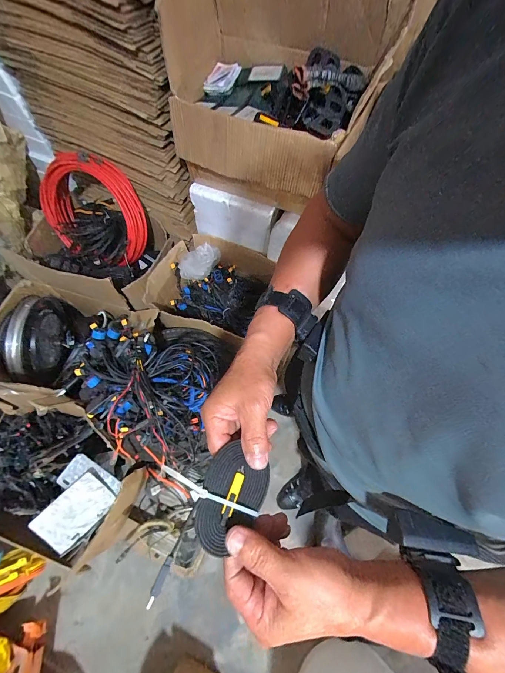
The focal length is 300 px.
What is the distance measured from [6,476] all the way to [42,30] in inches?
45.24

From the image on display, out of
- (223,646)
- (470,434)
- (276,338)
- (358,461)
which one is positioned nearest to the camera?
(470,434)

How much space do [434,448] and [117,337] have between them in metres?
0.747

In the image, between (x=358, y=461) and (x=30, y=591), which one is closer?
(x=358, y=461)

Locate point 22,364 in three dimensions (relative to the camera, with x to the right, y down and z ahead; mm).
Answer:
(-689, 83, 885)

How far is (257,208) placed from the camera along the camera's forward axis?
0.901 metres

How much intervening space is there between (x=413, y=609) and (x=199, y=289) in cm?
104.8

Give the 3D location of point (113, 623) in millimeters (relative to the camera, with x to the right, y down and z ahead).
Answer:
(-495, 1020, 1047)

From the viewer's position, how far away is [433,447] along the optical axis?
0.210 m

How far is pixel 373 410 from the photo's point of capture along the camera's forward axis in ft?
0.862

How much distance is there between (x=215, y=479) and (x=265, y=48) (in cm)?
107.4

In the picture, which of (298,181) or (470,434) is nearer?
(470,434)

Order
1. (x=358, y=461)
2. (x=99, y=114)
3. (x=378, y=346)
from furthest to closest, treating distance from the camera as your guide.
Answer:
1. (x=99, y=114)
2. (x=358, y=461)
3. (x=378, y=346)

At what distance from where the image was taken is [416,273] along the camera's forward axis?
0.193m

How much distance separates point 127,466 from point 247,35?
4.152ft

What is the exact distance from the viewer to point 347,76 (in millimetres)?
627

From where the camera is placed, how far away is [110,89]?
755 millimetres

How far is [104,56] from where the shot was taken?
69.0 centimetres

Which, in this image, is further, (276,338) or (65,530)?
(65,530)

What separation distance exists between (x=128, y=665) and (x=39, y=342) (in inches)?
44.29

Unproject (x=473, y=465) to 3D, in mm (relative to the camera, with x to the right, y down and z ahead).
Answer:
(140, 82, 187)

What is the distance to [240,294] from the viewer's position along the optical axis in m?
1.146

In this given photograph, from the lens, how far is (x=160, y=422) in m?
0.703
